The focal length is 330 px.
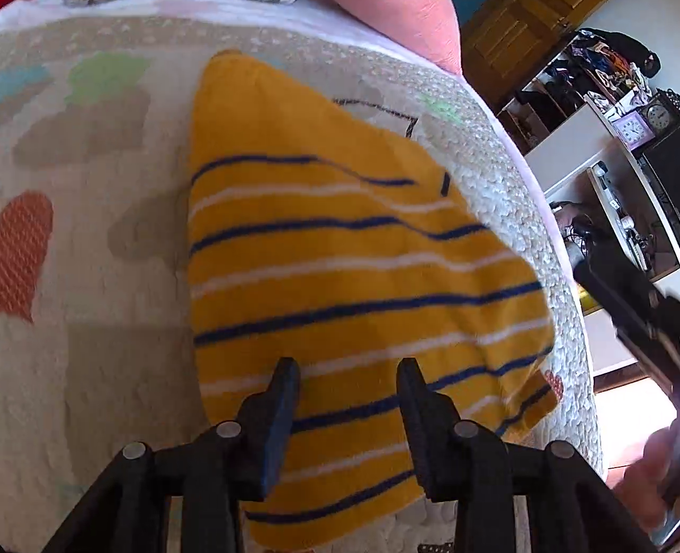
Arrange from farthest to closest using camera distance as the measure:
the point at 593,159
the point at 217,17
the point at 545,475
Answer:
the point at 593,159 > the point at 217,17 > the point at 545,475

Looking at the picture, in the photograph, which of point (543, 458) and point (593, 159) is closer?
point (543, 458)

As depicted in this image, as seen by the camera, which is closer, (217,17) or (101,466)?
(101,466)

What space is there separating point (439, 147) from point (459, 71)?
14.01 inches

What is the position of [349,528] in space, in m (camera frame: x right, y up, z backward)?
(0.003, -0.116, -0.117)

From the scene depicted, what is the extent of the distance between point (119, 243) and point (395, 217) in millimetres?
163

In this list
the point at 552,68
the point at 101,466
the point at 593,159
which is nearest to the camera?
the point at 101,466

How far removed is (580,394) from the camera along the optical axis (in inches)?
11.34

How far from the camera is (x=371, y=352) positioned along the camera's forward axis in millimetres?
141

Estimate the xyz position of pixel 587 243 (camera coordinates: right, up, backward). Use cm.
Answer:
(115.8, 16.3, -119.7)

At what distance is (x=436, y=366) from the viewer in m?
0.15

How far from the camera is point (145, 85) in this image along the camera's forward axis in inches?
8.35

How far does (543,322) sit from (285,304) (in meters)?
0.16

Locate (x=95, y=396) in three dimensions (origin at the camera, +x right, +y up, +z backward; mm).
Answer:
(-126, -60, -123)

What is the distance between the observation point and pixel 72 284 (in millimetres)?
139

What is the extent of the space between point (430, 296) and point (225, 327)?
0.10m

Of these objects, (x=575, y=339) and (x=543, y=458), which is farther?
(x=575, y=339)

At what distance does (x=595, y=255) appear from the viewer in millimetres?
127

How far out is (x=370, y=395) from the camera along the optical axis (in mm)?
137

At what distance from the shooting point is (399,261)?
0.16 meters

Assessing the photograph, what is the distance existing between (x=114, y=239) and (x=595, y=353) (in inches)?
62.97

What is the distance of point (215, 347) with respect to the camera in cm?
12.7

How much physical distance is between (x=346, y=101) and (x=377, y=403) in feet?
0.95
